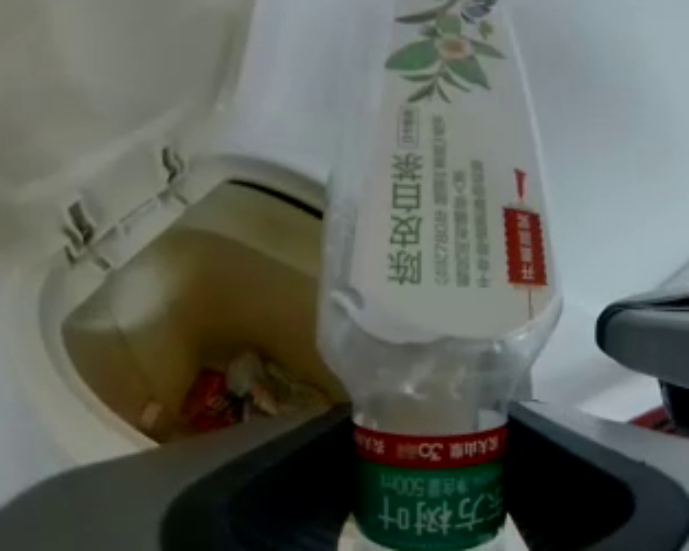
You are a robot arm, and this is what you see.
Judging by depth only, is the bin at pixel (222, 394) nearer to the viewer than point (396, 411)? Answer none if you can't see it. no
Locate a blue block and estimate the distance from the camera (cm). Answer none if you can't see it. none
